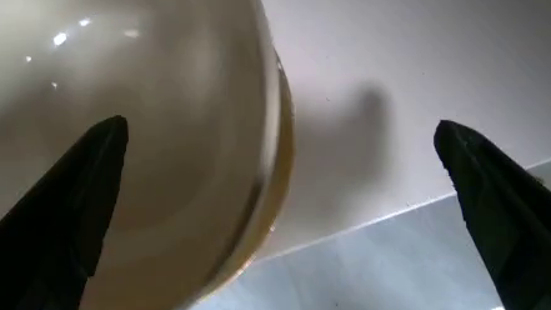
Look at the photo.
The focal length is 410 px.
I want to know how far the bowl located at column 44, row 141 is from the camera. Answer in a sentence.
It's about 0.158 m away.
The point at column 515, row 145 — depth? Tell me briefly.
Roughly 0.157 m.
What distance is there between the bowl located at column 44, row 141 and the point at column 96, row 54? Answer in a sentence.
They're about 0.041 m apart.
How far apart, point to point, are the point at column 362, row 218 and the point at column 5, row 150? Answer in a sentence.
The distance is about 0.144 m.
